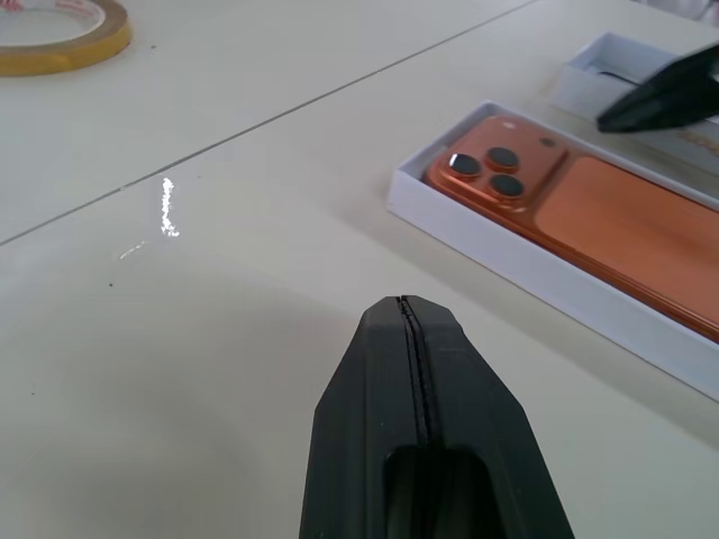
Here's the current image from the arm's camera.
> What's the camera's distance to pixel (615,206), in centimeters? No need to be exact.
around 18 cm
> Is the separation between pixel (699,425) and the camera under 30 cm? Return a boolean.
true
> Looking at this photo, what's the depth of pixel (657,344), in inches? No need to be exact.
around 6 in
